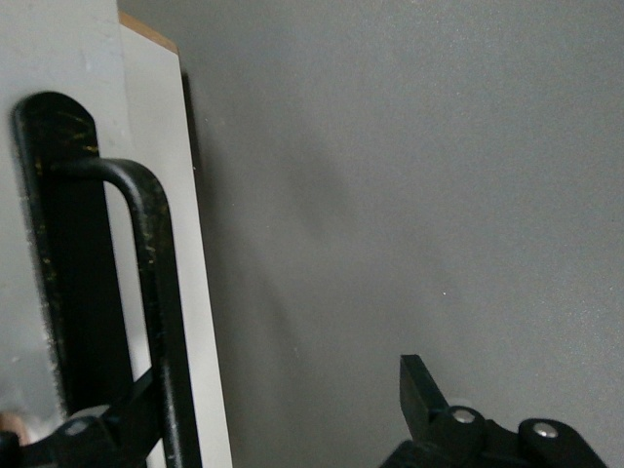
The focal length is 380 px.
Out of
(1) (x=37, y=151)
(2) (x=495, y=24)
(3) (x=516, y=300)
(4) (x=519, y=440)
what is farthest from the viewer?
(3) (x=516, y=300)

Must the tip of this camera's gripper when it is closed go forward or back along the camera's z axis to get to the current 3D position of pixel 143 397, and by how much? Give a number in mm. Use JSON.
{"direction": "back", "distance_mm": 43}

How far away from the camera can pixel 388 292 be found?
0.265 m

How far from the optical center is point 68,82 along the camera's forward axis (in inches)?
5.34

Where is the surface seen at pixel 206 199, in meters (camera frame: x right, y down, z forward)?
(-0.082, -0.029, 0.283)

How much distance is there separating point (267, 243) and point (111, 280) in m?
0.142

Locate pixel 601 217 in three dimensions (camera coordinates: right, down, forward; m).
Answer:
(0.174, -0.012, 0.228)

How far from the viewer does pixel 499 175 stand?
237mm

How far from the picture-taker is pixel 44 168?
4.84 inches

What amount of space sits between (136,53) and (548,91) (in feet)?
0.796

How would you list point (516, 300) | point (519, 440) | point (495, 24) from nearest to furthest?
point (519, 440)
point (495, 24)
point (516, 300)

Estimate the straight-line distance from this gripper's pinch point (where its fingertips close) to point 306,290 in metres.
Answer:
0.116

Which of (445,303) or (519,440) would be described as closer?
(519,440)

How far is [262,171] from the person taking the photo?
0.885 feet

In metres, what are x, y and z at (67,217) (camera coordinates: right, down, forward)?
(-0.085, -0.007, 0.128)

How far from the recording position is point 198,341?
0.873 feet

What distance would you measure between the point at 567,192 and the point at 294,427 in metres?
0.257

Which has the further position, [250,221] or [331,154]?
[250,221]

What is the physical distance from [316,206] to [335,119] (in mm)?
60

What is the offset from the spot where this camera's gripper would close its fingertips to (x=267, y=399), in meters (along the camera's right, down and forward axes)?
(-0.028, 0.067, 0.137)

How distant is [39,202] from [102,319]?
0.046 meters

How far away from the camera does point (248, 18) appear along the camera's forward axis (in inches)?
10.00

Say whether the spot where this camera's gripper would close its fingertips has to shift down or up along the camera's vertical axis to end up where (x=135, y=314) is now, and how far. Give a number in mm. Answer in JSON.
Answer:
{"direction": "up", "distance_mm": 29}

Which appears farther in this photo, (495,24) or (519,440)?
(495,24)

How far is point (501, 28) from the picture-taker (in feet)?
0.730

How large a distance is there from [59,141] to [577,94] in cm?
26.4

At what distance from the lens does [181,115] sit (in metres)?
0.258
